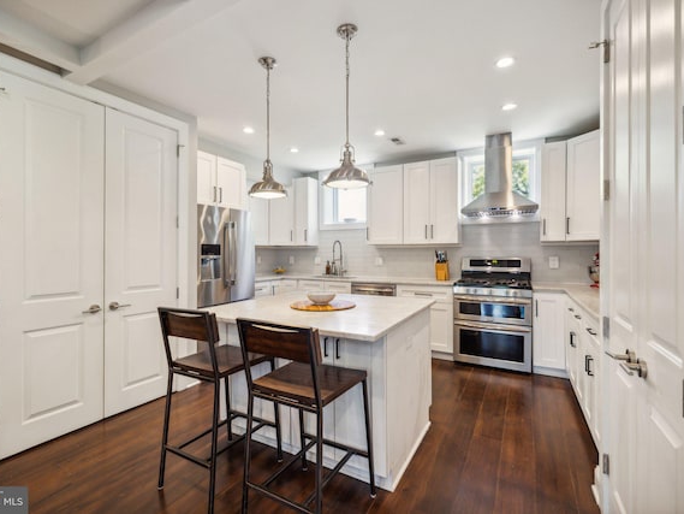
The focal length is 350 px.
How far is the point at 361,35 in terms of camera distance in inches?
83.8

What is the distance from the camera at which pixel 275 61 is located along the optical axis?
240cm

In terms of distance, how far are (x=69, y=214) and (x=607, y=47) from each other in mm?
3261

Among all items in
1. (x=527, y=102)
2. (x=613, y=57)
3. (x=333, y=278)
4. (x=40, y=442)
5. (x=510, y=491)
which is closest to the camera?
(x=613, y=57)

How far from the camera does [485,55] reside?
2372 millimetres

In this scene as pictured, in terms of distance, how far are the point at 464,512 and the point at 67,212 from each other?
3.05 meters

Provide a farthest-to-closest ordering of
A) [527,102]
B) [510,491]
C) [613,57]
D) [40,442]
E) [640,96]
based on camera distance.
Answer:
[527,102]
[40,442]
[510,491]
[613,57]
[640,96]

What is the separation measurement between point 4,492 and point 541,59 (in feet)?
13.7

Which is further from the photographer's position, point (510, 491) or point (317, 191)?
point (317, 191)

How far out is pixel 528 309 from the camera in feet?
12.1

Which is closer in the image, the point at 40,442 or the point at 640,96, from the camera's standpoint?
the point at 640,96

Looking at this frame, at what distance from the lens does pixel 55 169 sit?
2306 millimetres

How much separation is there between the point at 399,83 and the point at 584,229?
2458 mm

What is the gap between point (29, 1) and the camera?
5.91 feet

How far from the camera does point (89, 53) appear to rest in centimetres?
217

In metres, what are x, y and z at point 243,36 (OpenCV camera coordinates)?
(-0.61, -1.36, 2.13)

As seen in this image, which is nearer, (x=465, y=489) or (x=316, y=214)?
(x=465, y=489)

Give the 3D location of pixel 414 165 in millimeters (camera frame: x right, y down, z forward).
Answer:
(924, -1180, 4511)

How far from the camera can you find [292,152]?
14.9ft

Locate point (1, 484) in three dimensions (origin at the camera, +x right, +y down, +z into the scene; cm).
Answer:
(-190, 127, 186)

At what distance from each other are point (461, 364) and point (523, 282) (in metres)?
1.18

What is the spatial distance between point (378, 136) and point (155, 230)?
2550 millimetres

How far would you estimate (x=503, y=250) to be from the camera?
438 cm
